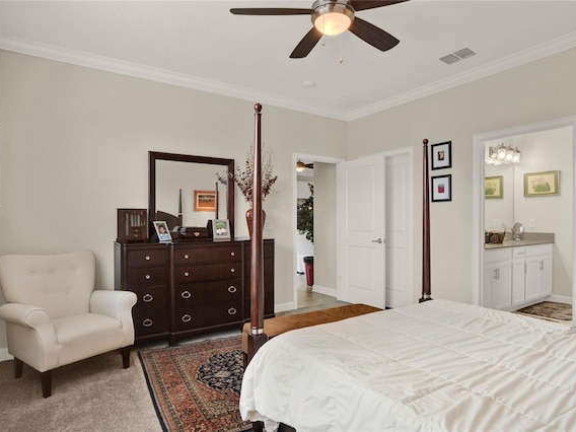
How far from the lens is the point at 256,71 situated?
393 centimetres

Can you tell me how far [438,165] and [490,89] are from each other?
3.09 ft

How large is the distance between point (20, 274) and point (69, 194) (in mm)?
854

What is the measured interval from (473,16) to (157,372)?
3710 mm

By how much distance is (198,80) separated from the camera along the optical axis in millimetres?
4139

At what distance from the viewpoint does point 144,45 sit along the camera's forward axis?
3.33 metres

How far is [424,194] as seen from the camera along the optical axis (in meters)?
3.01

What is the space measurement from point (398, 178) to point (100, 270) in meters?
3.71

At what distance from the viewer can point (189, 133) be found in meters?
4.17

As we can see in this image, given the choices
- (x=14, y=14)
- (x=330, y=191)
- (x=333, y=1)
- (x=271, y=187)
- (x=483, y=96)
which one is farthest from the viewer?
(x=330, y=191)

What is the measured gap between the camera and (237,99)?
4.50 metres

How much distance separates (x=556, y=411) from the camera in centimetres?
107

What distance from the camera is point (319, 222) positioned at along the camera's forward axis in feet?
20.3

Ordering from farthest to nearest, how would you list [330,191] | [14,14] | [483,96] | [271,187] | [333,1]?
[330,191], [271,187], [483,96], [14,14], [333,1]

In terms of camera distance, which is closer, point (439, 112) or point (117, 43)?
point (117, 43)

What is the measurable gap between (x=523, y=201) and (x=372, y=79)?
3420 mm

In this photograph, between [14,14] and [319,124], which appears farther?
[319,124]

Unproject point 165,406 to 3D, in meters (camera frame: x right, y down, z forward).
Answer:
(-0.78, 1.22, 2.38)

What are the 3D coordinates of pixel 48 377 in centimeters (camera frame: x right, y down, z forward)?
(-162, 109, 251)

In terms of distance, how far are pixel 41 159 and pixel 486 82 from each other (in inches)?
174

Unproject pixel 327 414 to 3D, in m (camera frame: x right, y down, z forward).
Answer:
(0.14, 0.72, 1.34)

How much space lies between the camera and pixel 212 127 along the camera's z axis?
14.2ft

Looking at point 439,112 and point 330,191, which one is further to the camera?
point 330,191
